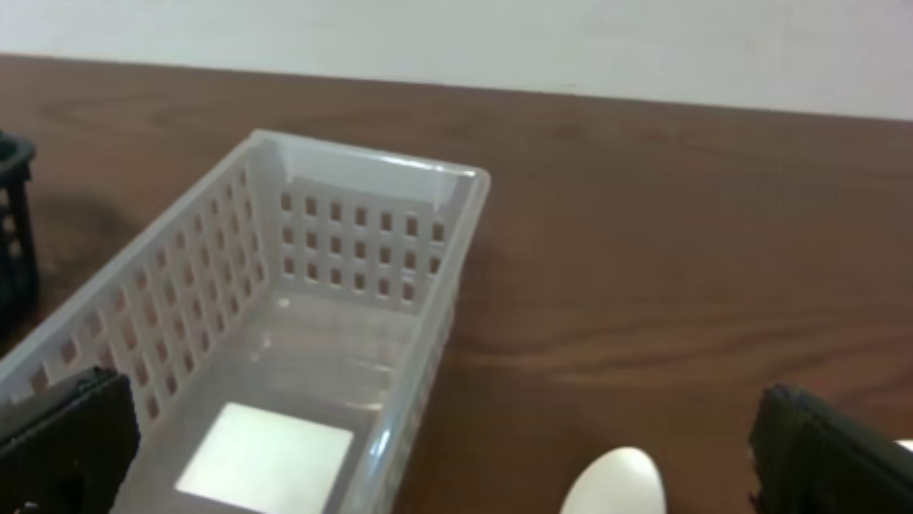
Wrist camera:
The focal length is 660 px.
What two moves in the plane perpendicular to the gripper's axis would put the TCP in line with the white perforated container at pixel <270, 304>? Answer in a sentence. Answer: Go 9.2 cm left and 13.5 cm down.
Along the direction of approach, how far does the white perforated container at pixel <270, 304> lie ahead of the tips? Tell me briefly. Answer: Estimated 22.5 cm.
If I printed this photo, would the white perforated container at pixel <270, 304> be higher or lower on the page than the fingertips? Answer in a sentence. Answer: The white perforated container at pixel <270, 304> is higher in the photo.
